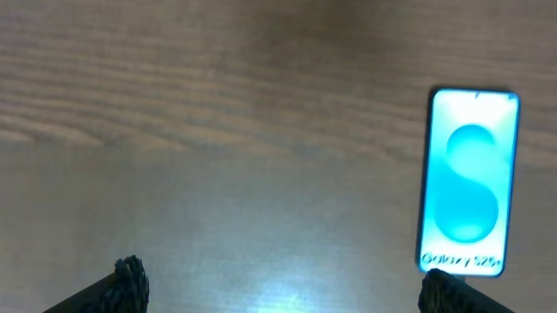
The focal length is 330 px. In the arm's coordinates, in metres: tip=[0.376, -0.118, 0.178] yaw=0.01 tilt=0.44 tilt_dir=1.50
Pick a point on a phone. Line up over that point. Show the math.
Phone: at (473, 121)
Going straight down, the gripper lands at: (274, 208)
Offset right in the picture ~ 0.166 m
Offset up in the picture ~ 0.075 m
Picture right, in the arm's axes = (cos(yaw), sin(yaw)) = (cos(0.01), sin(0.01)) = (1.000, 0.010)
Picture up, in the arm's axes = (-sin(yaw), cos(yaw)) = (-0.010, 1.000)
Move = offset right * picture right + offset up * picture up = 0.166 * (1.000, 0.010) + 0.075 * (-0.010, 1.000) = (0.165, 0.077) m
New position = tip + move = (0.376, -0.118) + (0.165, 0.077) = (0.541, -0.041) m
Length of the move = sqrt(0.165**2 + 0.077**2) = 0.182 m
Already lined up (within 0.02 m)? 0.182 >= 0.02, so no
